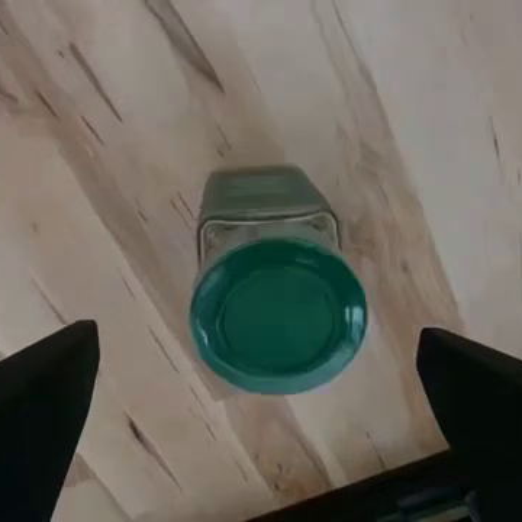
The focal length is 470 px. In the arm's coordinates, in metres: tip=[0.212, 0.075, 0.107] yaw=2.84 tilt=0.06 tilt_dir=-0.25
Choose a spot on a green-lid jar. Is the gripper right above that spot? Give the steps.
Green-lid jar: at (277, 316)
Spot straight below the gripper: (261, 326)
Gap right in the picture: about 0.004 m
Gap up in the picture: about 0.002 m
Picture right, in the arm's axes = (cos(yaw), sin(yaw)) = (cos(2.84), sin(2.84)) = (-0.955, 0.297)
Picture up, in the arm's axes = (-sin(yaw), cos(yaw)) = (-0.297, -0.955)
Move = gap right * picture right + gap up * picture up = 0.004 * (-0.955, 0.297) + 0.002 * (-0.297, -0.955) = (-0.004, -0.001) m
Target = tip + move = (0.212, 0.075) + (-0.004, -0.001) = (0.208, 0.074) m
Length of the move = sqrt((-0.004)^2 + (-0.001)^2) = 0.004 m
Lined up (within 0.02 m)? 0.004 < 0.02, so yes
